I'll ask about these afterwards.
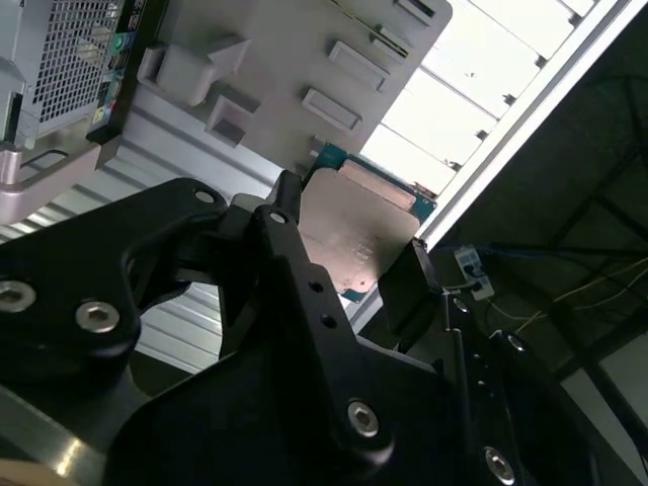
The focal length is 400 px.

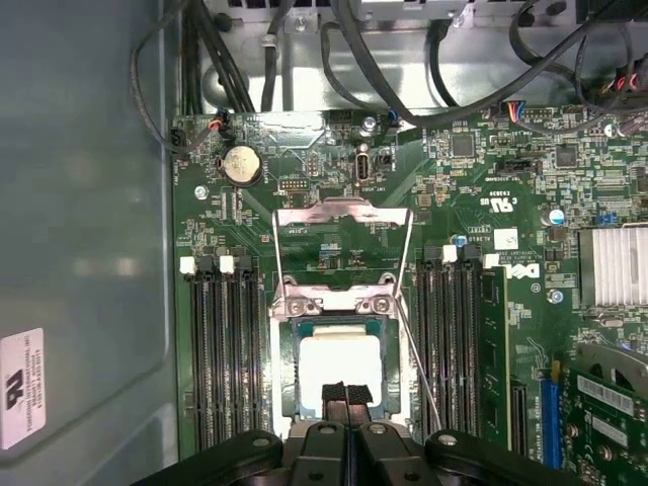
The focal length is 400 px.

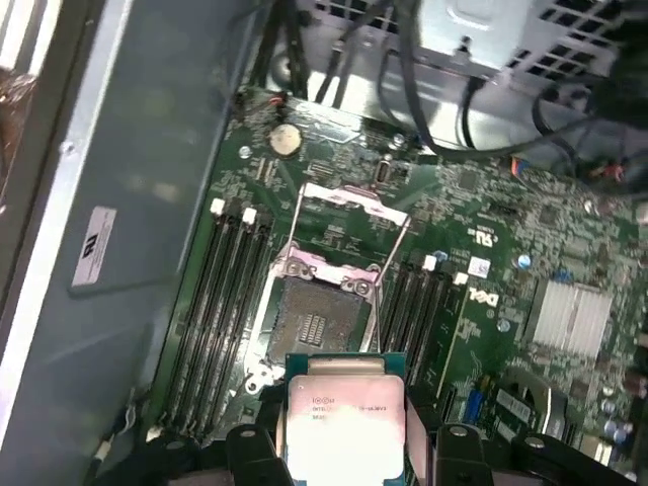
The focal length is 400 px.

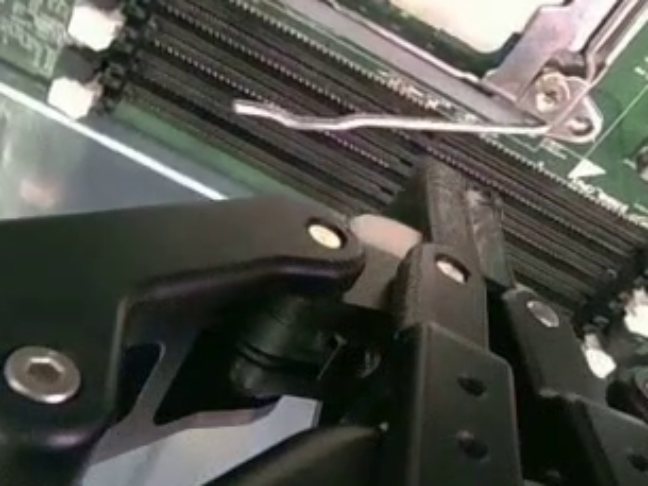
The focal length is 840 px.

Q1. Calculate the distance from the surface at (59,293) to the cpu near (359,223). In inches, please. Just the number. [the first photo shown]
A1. 3.8

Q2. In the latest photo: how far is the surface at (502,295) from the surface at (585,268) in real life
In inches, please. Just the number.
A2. 4.0

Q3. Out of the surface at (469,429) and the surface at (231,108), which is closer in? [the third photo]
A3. surface at (469,429)

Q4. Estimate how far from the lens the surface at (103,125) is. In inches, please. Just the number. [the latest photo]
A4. 8.7

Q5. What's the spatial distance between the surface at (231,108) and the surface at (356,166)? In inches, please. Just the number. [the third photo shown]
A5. 3.5

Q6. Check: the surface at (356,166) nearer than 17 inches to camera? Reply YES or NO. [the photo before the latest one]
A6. YES

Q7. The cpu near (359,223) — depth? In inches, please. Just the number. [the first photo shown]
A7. 5.5

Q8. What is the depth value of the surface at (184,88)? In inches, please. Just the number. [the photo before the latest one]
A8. 7.5

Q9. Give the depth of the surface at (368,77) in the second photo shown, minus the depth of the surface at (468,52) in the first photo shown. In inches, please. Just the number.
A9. -7.5

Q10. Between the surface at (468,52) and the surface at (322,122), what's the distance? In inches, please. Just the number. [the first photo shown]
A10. 5.8

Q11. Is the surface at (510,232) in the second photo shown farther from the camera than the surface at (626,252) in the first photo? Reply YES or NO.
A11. NO

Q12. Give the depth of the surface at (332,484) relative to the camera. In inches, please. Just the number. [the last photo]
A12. 3.1

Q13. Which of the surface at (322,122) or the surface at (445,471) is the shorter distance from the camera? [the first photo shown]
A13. surface at (445,471)

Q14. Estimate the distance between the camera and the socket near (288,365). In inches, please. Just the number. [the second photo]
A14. 8.7

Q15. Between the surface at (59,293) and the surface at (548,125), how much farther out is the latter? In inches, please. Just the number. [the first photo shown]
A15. 43.8

